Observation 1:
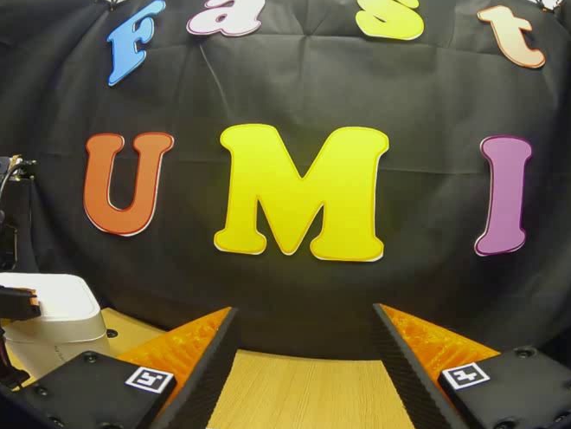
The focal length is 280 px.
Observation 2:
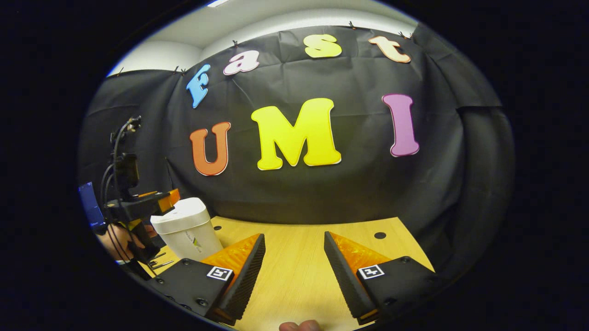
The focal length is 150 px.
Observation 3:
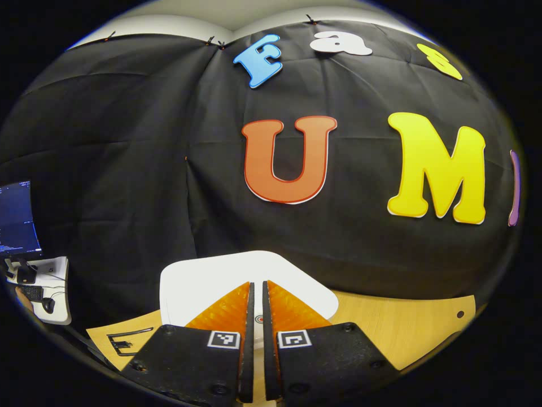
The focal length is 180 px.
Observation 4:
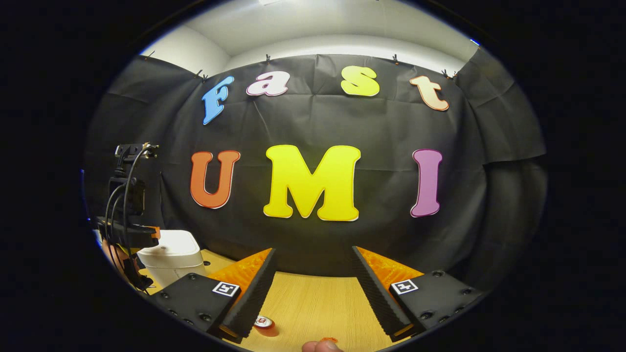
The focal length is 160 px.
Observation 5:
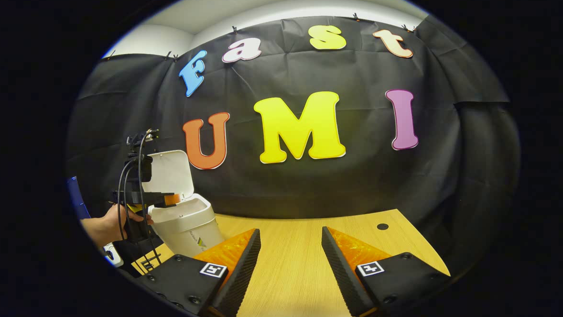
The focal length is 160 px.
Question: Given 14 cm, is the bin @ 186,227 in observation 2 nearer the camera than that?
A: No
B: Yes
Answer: A

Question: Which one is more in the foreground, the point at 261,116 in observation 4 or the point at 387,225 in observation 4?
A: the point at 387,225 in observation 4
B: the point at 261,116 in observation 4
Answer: A

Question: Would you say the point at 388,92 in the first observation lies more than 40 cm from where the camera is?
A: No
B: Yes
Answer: B

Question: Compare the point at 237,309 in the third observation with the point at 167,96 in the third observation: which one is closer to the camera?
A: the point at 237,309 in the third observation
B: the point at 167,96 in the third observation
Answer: A

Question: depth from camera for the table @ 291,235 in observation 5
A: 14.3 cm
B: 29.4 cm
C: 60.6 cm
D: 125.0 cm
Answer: C

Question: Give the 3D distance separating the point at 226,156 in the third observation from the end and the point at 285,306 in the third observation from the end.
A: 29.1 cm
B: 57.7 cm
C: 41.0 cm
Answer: B

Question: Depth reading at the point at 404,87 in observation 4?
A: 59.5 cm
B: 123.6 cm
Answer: A

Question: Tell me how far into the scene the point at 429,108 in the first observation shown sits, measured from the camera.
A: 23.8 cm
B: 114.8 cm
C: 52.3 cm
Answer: C

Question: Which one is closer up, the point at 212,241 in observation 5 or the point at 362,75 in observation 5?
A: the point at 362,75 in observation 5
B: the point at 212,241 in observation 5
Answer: B

